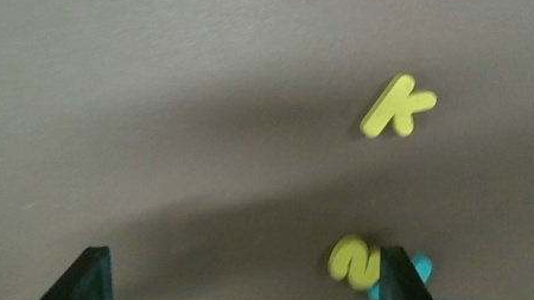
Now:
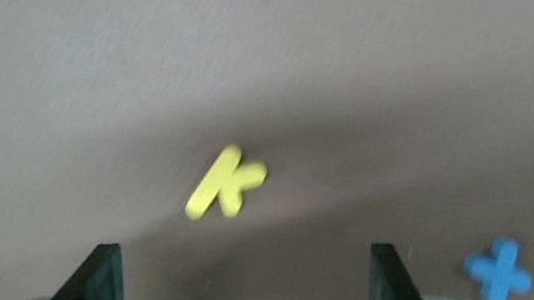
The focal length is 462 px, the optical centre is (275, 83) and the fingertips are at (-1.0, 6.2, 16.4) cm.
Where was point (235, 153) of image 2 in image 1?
[410, 79]
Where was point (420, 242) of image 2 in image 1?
out of view
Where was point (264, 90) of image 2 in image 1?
[434, 22]
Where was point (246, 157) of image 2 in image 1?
[417, 84]
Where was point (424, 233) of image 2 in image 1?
out of view
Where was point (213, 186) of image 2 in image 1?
[388, 109]
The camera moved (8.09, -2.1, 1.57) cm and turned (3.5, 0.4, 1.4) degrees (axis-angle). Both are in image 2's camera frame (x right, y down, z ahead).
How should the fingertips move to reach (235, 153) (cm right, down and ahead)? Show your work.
In image 1: (410, 79)
Lens distortion: small
With the camera's turn undone = (410, 79) rotated by (-3.5, -0.4, -1.4) degrees = (407, 104)
Shift in x = 407 − 235 = 172 px
Pixels from centre = 407 − 275 = 132 px
Depth = (focal length × move right − pixels from centre × move ahead) / shift = (462 × 8.09 − 132 × 1.57) / 172 = (3737.58 − 207.24) / 172 = 3530.34 / 172 = 20.5 cm
Right of the camera = (x − centre x) × depth / focal length = (235 − 275) × 20.5 / 462 = -1.8 cm
Down from the camera = (y − centre y) × depth / focal length = (153 − 83) × 20.5 / 462 = 3.1 cm
Offset = (right, down, depth) − fingertips = (-1.8, 3.1, 20.5) − (-1.0, 6.2, 16.4) = (-0.8, -3.1, 4.1) cm
If I closed now, would that point be between the fingertips? no
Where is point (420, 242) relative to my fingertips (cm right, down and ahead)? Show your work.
In image 1: out of view, so can't triangulate
Depth by eye ≈ 21.8 cm
Right of the camera = (x − centre x) × depth / focal length = (420 − 275) × 21.8 / 462 = 6.8 cm
Down from the camera = (y − centre y) × depth / focal length = (242 − 83) × 21.8 / 462 = 7.5 cm
Offset = (right, down, depth) − fingertips = (6.8, 7.5, 21.8) − (-1.0, 6.2, 16.4) = (7.8, 1.3, 5.4) cm
If I closed now, would that point be between the fingertips? no
